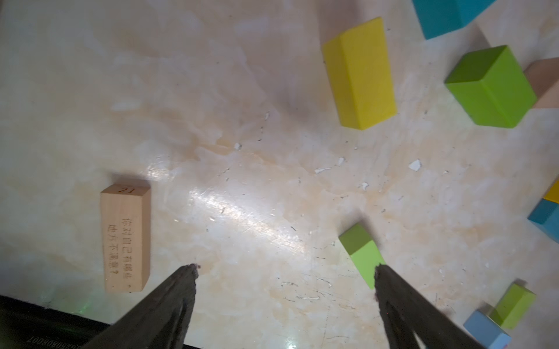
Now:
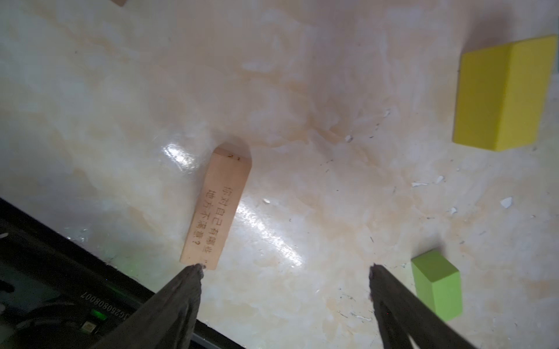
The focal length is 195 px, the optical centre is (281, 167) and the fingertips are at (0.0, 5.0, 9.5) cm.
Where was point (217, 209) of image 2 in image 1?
[123, 239]
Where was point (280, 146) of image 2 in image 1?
[174, 168]
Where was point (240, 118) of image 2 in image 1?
[127, 154]
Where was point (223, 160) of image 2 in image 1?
[112, 197]
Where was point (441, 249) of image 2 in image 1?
[364, 222]
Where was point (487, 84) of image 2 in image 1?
[339, 72]
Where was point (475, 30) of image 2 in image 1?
[326, 22]
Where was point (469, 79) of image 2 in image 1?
[330, 69]
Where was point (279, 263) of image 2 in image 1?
[211, 270]
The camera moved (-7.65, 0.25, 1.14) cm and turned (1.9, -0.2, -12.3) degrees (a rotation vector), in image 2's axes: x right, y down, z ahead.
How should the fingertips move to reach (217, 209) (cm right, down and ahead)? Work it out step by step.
Match in image 1: (123, 239)
Lens distortion: small
With the camera's turn undone = (123, 239) rotated by (-1.9, 0.2, 12.3) degrees = (110, 210)
Parallax in x = 110 - 217 = -107 px
Pixels from centre = 110 - 281 = -171 px
Depth = (focal length * move right - pixels from centre * move ahead) / parallax = (195 * (-7.65) - (-171) * 1.14) / (-107) = (-1491.75 - (-194.94)) / (-107) = -1296.81 / (-107) = 12.1 cm
Right of the camera = (x - centre x) * depth / focal length = (217 - 281) * 12.1 / 195 = -4.0 cm
Down from the camera = (y - centre y) * depth / focal length = (209 - 167) * 12.1 / 195 = 2.6 cm
From the fingertips = (right, down, depth) - fingertips = (-4.0, 2.6, 12.1) - (0.0, 5.0, 9.5) = (-4.0, -2.4, 2.6) cm
Between the fingers? no
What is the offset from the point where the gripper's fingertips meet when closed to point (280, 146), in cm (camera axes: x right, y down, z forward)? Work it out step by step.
Match in image 1: (174, 168)
Lens distortion: small
With the camera's turn undone = (174, 168) rotated by (-1.9, 0.2, 12.3) degrees = (177, 152)
Parallax in x = 177 - 280 = -103 px
Pixels from centre = 177 - 281 = -104 px
Depth = (focal length * move right - pixels from centre * move ahead) / parallax = (195 * (-7.65) - (-104) * 1.14) / (-103) = (-1491.75 - (-118.56)) / (-103) = -1373.19 / (-103) = 13.3 cm
Right of the camera = (x - centre x) * depth / focal length = (280 - 281) * 13.3 / 195 = -0.1 cm
Down from the camera = (y - centre y) * depth / focal length = (146 - 167) * 13.3 / 195 = -1.4 cm
From the fingertips = (right, down, depth) - fingertips = (-0.1, -1.4, 13.3) - (0.0, 5.0, 9.5) = (-0.1, -6.4, 3.8) cm
Between the fingers? no
